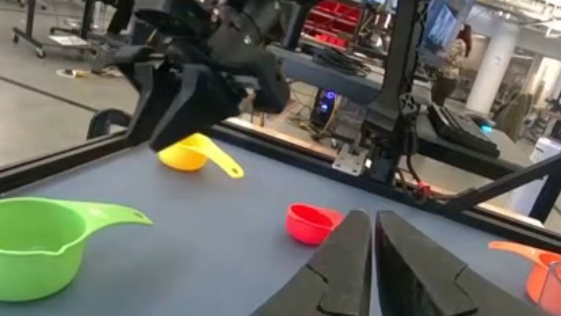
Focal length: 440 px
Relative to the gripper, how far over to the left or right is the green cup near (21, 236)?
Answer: 25.9 centimeters to the left
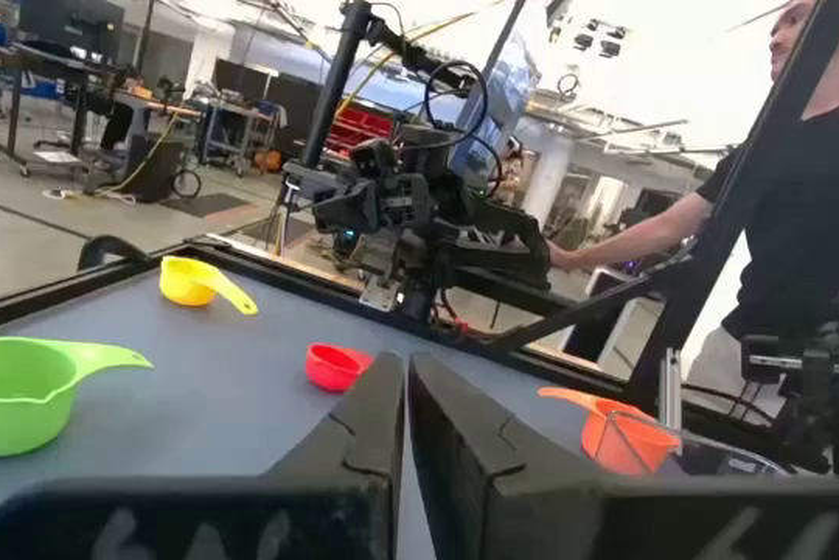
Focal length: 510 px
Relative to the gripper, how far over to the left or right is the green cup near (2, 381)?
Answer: 25.9 centimeters to the left
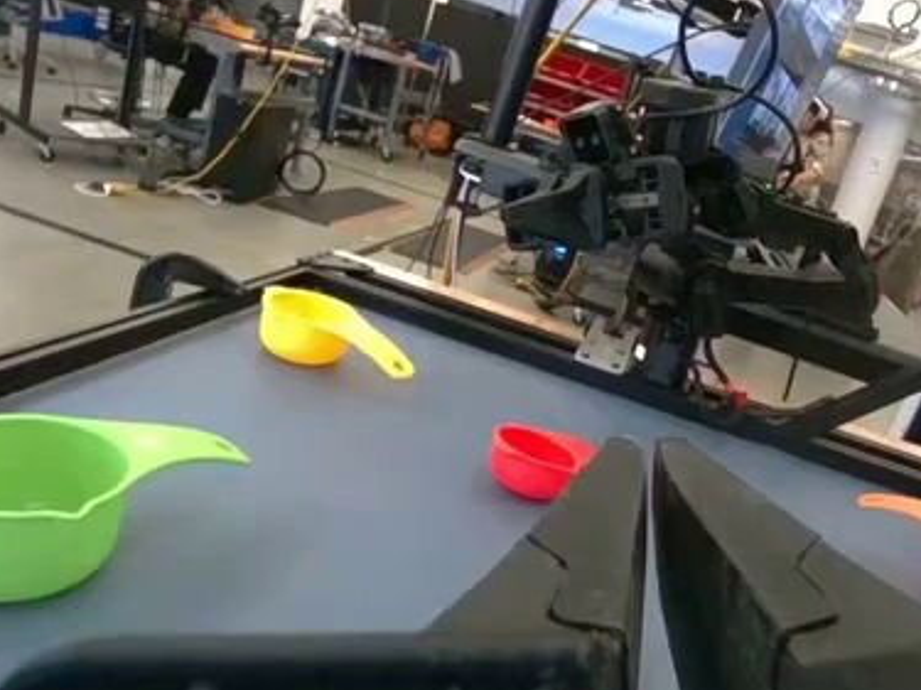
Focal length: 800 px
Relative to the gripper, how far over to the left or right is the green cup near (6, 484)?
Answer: 26.1 centimeters to the left
